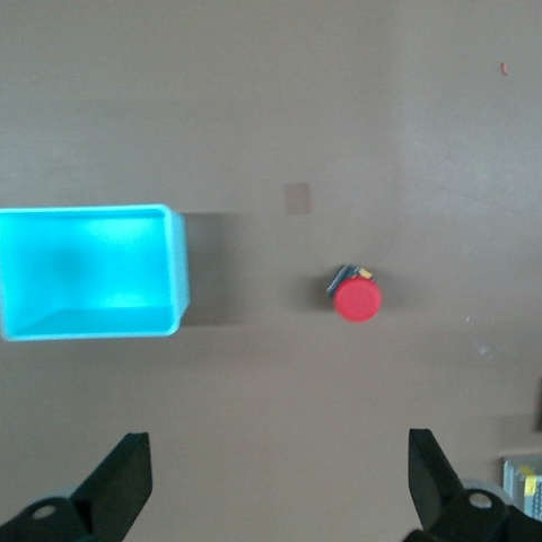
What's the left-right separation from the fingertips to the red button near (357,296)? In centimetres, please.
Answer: right: 4.9
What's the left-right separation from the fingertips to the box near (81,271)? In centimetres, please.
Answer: left: 21.3
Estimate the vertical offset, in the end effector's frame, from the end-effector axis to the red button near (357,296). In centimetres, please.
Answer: up: 2.8
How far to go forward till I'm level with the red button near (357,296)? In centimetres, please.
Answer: 20.1
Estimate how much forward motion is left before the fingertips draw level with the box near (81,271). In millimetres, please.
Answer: 267
